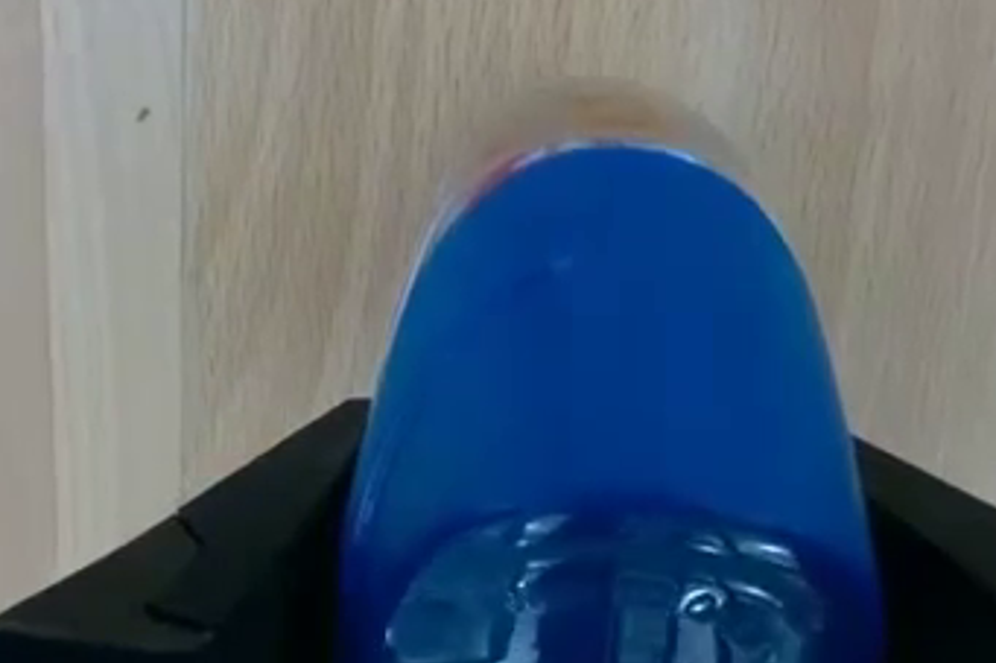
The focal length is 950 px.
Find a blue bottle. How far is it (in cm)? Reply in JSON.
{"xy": [611, 486], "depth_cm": 6.6}
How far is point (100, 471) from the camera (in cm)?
21.0
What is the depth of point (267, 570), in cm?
6.7
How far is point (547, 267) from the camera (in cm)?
7.8
